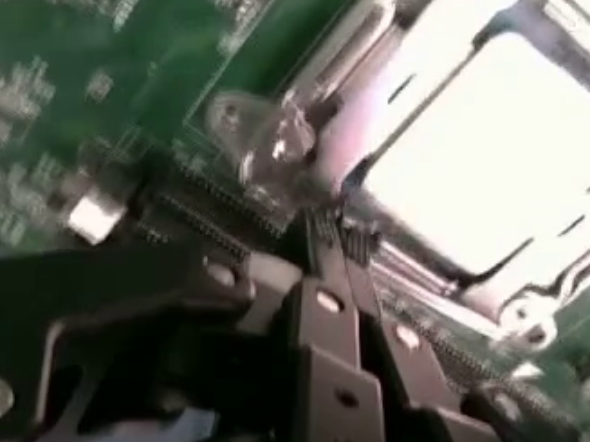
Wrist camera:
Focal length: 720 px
Tell me the distance between the camera and point x=428, y=206. Measure in millimetres.
Answer:
approx. 155 millimeters
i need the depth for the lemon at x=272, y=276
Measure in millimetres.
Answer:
no lemon visible
